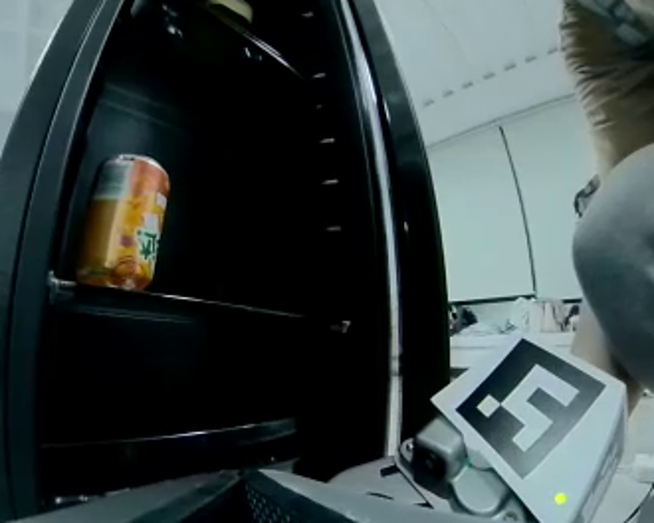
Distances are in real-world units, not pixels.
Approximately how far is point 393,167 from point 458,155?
3597 millimetres

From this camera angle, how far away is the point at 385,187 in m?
0.409

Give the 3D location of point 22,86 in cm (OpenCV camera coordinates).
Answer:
(-283.0, -200.0, 189.9)

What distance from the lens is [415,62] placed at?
290.4 centimetres

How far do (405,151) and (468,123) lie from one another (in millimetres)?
3490

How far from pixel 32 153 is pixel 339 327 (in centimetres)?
34.1

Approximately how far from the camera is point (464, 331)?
2.955 metres

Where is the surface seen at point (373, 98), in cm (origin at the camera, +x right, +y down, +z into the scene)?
(7.7, -24.5, 44.9)

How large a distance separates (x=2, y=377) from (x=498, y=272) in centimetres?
356.8

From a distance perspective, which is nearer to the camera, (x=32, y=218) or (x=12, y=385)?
(x=12, y=385)

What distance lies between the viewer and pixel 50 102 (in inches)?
5.15

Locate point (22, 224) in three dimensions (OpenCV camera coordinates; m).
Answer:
(-0.160, -0.029, 0.111)

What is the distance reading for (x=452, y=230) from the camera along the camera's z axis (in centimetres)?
348.8

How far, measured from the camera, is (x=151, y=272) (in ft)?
0.663

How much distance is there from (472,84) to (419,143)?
11.803 ft

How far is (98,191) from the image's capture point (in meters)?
0.186

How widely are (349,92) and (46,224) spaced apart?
434mm

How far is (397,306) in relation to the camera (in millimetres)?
382

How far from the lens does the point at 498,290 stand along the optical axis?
3046 millimetres
